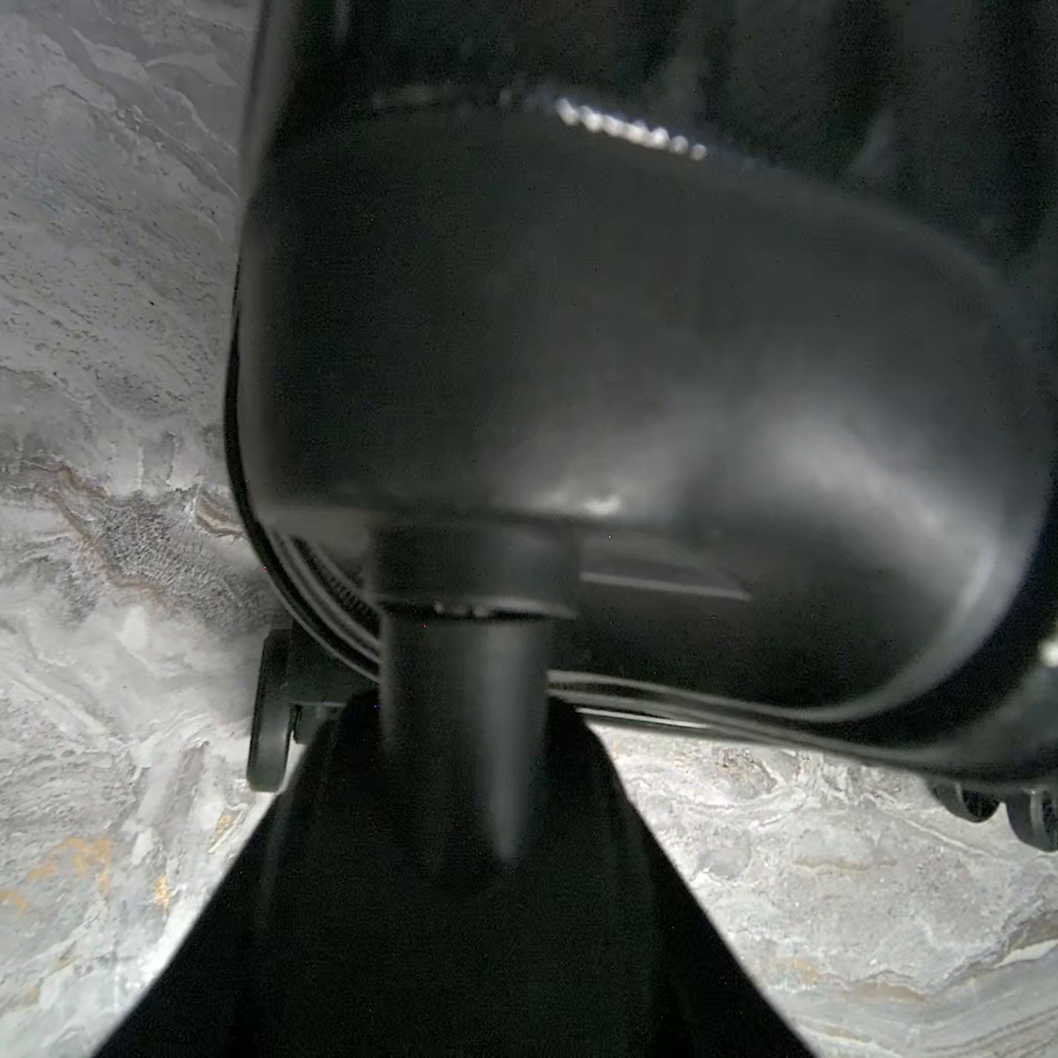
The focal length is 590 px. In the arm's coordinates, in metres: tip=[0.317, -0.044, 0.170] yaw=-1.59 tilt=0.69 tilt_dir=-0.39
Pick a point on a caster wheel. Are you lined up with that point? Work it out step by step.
Caster wheel: at (1033, 831)
Where the gripper would land, going straight down: (356, 705)
Offset right in the image ≈ 0.345 m
Offset up in the image ≈ -0.070 m
Image right, in the arm's axes = (cos(yaw), sin(yaw)) = (cos(-1.59), sin(-1.59)) = (-0.019, -1.000)
Image up, in the arm's axes = (-sin(yaw), cos(yaw)) = (1.000, -0.019)
Move = offset right * image right + offset up * image up = 0.345 * (-0.019, -1.000) + (-0.070) * (1.000, -0.019) = (-0.077, -0.344) m
Target = tip + move = (0.317, -0.044) + (-0.077, -0.344) = (0.240, -0.388) m
Distance to move = sqrt((-0.077)^2 + (-0.344)^2) = 0.353 m
Lined up (within 0.02 m)? 0.353 >= 0.02, so no
